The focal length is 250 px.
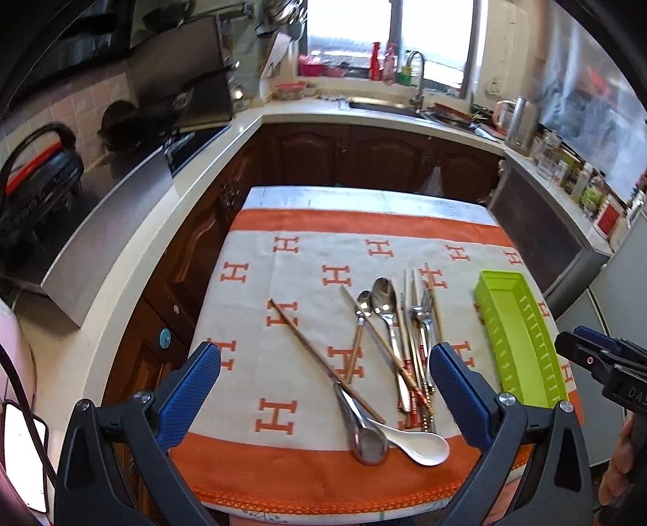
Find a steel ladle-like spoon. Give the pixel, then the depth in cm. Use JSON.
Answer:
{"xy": [364, 429], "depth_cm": 24.2}

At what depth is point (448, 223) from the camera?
53.8cm

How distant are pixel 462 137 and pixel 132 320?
1.22 meters

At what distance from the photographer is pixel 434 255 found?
0.46 m

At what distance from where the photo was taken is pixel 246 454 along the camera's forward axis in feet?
0.74

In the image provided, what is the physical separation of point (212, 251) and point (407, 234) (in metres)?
0.47

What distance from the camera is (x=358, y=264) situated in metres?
0.43

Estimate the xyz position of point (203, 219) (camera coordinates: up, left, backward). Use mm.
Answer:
(129, 280, -531)

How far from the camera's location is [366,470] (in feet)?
0.72

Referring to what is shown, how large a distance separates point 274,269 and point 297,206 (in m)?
0.20

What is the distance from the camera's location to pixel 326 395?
0.933 ft

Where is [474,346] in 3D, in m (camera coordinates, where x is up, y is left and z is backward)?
(-0.114, -0.244, -0.330)

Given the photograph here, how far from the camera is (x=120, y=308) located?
0.25m

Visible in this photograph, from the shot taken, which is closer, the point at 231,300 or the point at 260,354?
the point at 260,354

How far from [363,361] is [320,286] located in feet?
0.46

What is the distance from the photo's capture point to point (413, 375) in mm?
298

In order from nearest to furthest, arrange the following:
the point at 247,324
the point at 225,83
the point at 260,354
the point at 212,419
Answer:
the point at 212,419 < the point at 260,354 < the point at 247,324 < the point at 225,83

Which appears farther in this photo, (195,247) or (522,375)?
(195,247)
